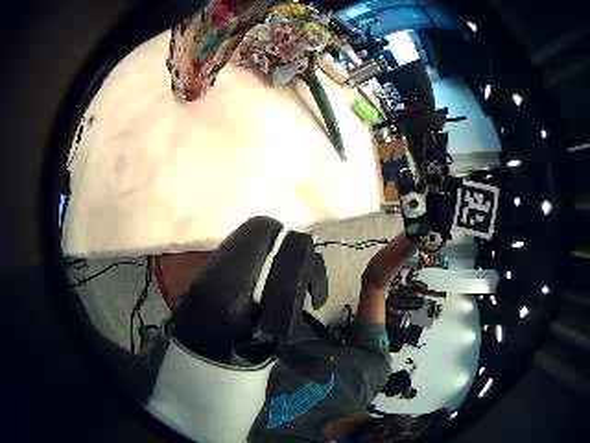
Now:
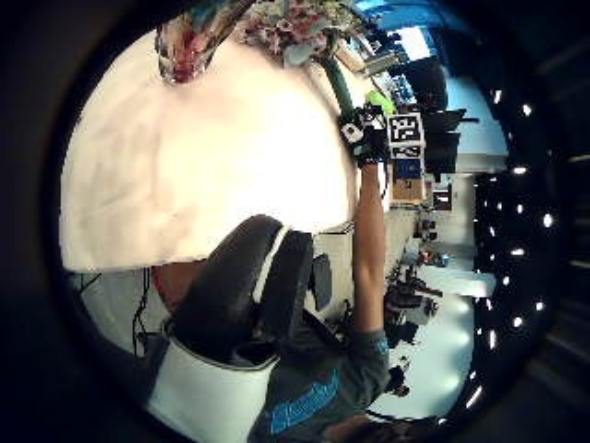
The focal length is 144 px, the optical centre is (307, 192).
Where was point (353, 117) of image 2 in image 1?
moved
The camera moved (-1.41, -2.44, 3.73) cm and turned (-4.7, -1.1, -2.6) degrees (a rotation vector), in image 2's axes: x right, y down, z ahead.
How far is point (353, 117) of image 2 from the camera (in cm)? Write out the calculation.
In image 1: it moved, so can't triangulate
Estimated depth ≈ 31.2 cm
